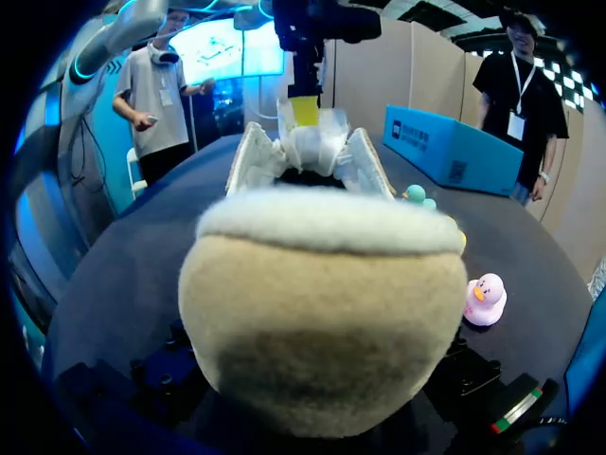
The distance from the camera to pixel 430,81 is one hundred twenty-one centimetres.
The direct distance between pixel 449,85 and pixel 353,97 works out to one hundred four centimetres.
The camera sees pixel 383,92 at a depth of one hundred thirty-seven centimetres.
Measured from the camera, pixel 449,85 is one hundred twenty-three centimetres away.
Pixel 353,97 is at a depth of one hundred forty-six centimetres.
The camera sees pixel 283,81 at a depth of one hundred forty-four centimetres.
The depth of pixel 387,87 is one hundred thirty-three centimetres.
